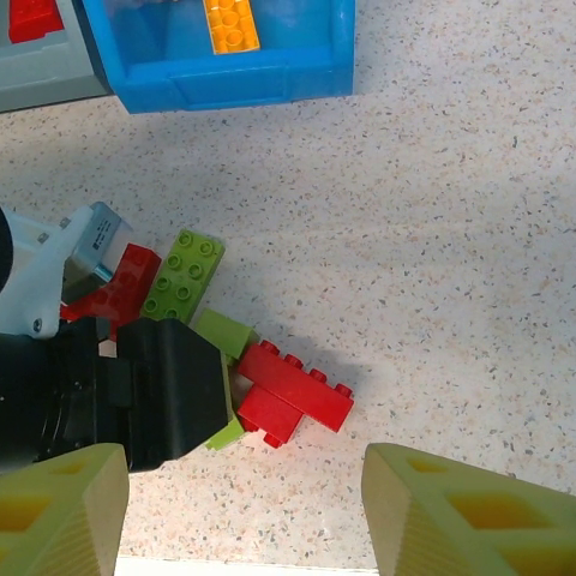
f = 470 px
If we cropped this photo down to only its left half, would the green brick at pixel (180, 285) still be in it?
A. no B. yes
B

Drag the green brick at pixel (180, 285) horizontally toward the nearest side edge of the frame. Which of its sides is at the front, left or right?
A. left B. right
A

